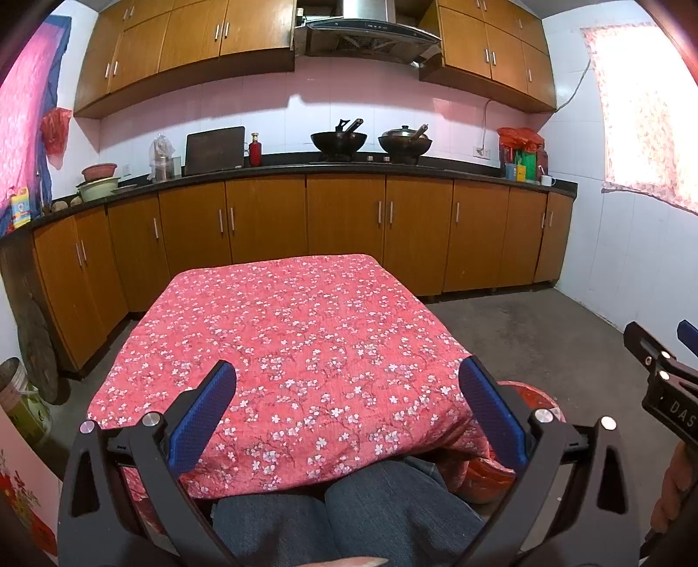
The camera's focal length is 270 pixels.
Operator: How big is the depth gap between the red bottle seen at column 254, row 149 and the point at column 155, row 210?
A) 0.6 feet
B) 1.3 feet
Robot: B
